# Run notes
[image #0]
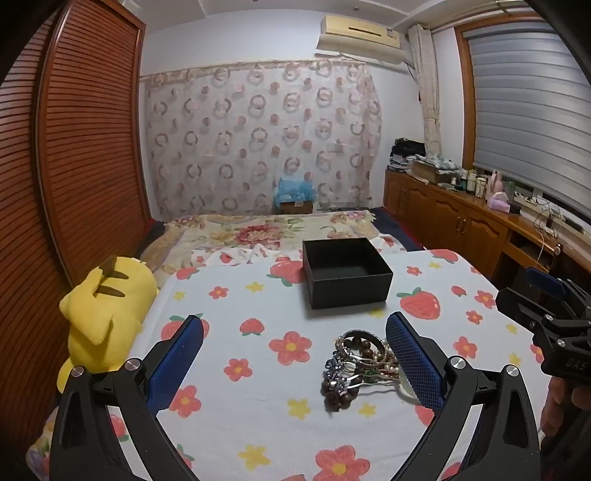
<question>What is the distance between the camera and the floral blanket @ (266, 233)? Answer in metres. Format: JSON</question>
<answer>{"result_m": 1.29}</answer>
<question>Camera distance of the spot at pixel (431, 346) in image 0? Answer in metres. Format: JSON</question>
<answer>{"result_m": 0.07}</answer>
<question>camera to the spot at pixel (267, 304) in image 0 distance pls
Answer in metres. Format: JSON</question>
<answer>{"result_m": 0.36}</answer>
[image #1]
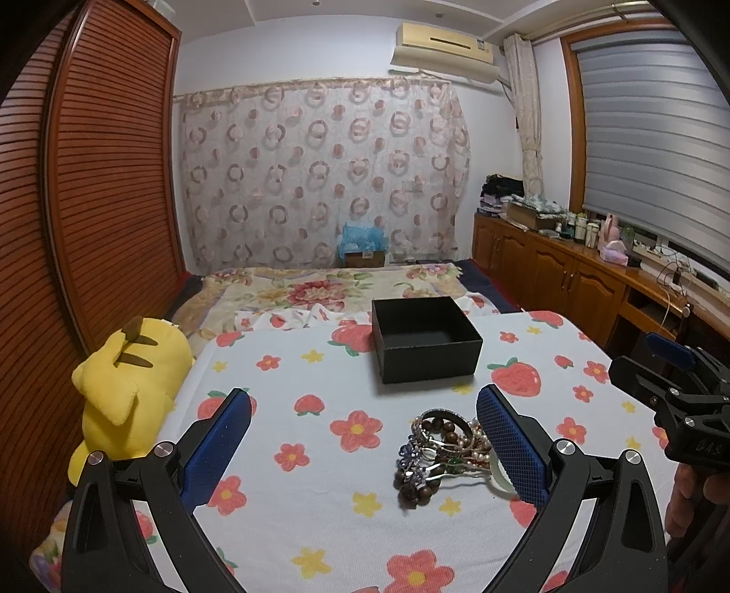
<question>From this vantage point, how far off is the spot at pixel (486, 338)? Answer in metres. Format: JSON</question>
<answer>{"result_m": 0.43}</answer>
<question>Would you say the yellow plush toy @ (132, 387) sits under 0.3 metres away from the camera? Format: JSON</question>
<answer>{"result": false}</answer>
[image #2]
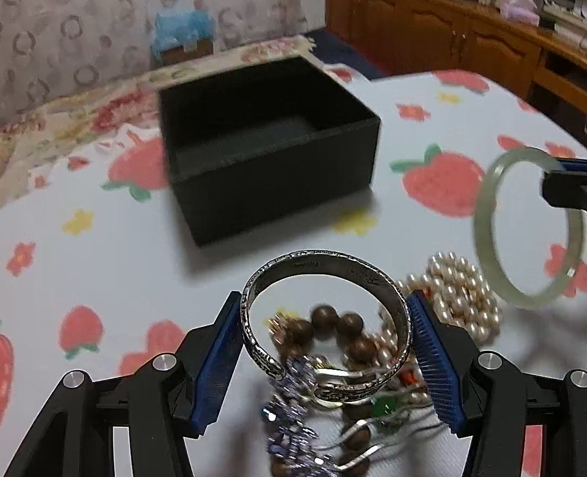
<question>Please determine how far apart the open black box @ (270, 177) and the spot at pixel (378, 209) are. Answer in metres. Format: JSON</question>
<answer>{"result_m": 0.08}</answer>
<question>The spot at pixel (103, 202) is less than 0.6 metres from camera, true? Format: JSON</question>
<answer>{"result": true}</answer>
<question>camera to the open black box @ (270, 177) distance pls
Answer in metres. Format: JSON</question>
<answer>{"result_m": 0.18}</answer>
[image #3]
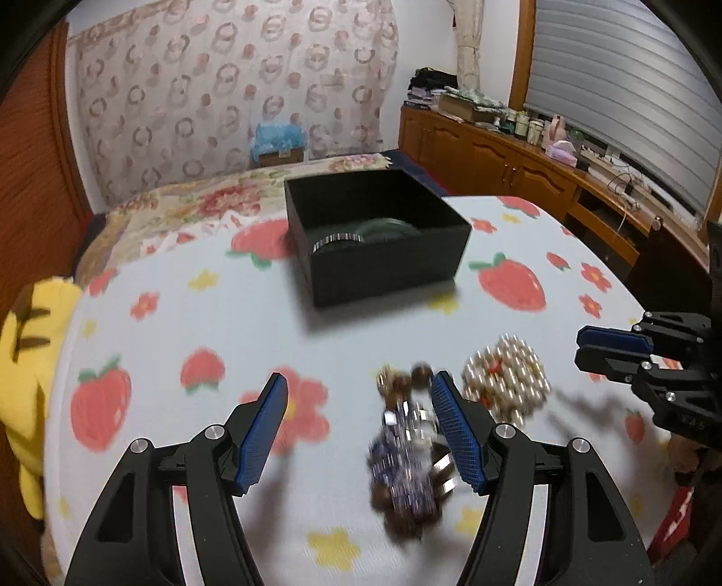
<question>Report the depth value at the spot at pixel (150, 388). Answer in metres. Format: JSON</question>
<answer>{"result_m": 0.15}</answer>
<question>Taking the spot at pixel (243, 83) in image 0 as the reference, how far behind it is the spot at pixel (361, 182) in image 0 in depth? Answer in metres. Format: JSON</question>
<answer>{"result_m": 0.56}</answer>
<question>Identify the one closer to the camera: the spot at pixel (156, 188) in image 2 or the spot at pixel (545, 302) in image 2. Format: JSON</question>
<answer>{"result": "spot at pixel (545, 302) in image 2"}</answer>
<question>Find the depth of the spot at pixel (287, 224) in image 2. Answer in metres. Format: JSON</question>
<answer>{"result_m": 0.21}</answer>
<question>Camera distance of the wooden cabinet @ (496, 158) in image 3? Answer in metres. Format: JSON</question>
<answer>{"result_m": 1.25}</answer>
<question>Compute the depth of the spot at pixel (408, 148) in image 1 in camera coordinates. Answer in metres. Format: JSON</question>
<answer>{"result_m": 1.91}</answer>
